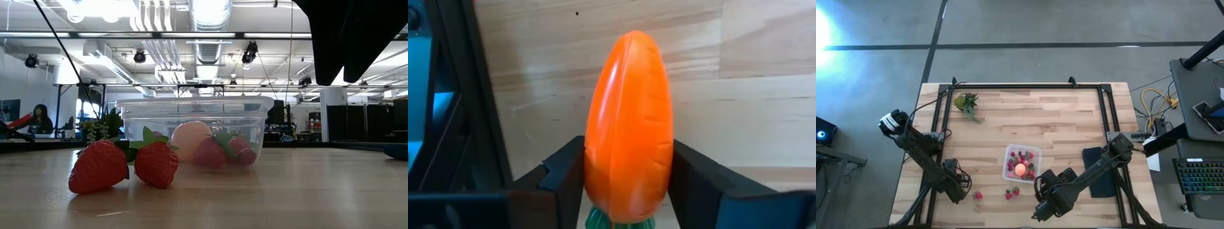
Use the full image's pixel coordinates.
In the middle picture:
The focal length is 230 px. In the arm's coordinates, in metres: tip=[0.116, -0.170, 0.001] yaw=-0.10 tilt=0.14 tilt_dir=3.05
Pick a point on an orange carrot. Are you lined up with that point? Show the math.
Orange carrot: pixel (629, 124)
Spot straight below the gripper: (622, 144)
Offset right in the picture ~ 0.003 m
Offset up in the picture ~ 0.022 m
Picture right, in the arm's axes = (cos(yaw), sin(yaw)) = (cos(-0.10), sin(-0.10)) = (0.995, -0.100)
Picture up, in the arm's axes = (-sin(yaw), cos(yaw)) = (0.100, 0.995)
Move = offset right * picture right + offset up * picture up = 0.003 * (0.995, -0.100) + 0.022 * (0.100, 0.995) = (0.005, 0.022) m
New position = tip + move = (0.116, -0.170) + (0.005, 0.022) = (0.121, -0.148) m
Length of the move = sqrt(0.005**2 + 0.022**2) = 0.023 m
Lined up (within 0.02 m)? 0.023 >= 0.02, so no
